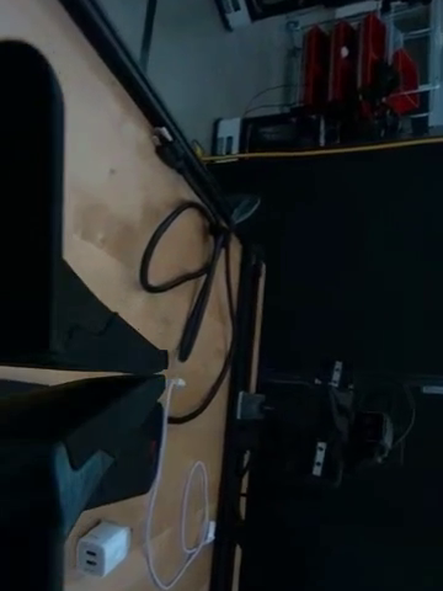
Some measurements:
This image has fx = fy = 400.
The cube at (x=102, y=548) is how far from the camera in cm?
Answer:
32.7
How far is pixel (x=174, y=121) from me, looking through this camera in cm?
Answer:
47.4
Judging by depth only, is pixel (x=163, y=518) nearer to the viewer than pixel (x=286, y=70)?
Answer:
yes
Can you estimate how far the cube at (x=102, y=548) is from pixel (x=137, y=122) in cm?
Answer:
41.7
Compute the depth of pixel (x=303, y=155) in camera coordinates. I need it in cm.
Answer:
146.0
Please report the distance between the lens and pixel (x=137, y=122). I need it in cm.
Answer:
43.6
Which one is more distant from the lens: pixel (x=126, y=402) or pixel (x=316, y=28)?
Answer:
pixel (x=316, y=28)
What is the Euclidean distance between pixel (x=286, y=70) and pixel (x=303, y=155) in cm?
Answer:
343.4
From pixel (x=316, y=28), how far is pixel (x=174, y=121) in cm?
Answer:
439.1
